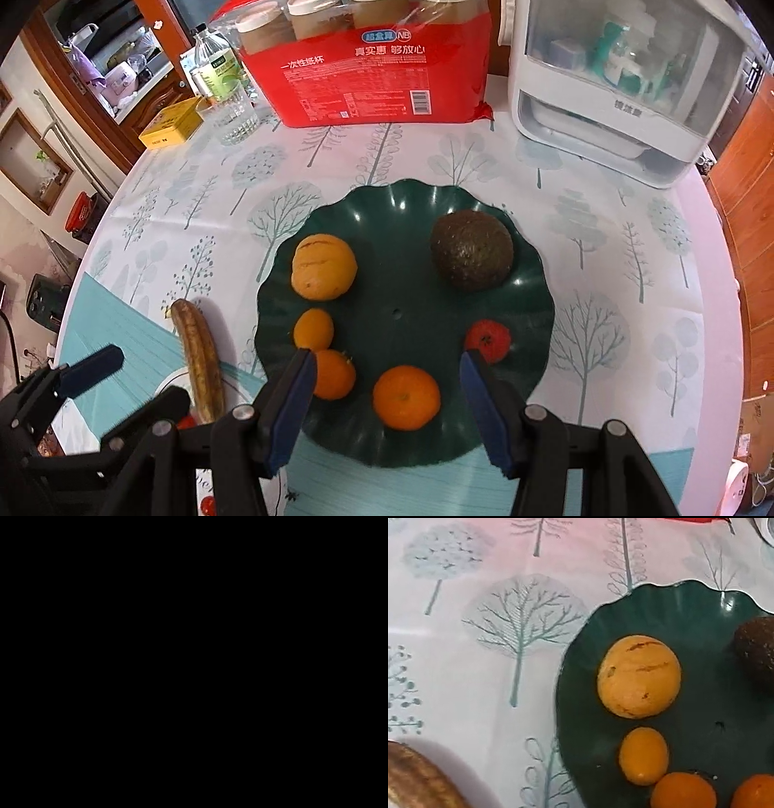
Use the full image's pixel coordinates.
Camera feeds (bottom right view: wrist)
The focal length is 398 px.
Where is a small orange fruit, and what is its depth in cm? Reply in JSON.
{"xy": [644, 755], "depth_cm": 23.8}
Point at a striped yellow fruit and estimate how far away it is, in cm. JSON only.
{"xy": [638, 677], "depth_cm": 23.7}
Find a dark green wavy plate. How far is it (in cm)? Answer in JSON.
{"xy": [721, 693], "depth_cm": 28.7}
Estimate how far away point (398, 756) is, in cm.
22.6
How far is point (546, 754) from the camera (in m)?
0.267
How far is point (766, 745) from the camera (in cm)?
27.1
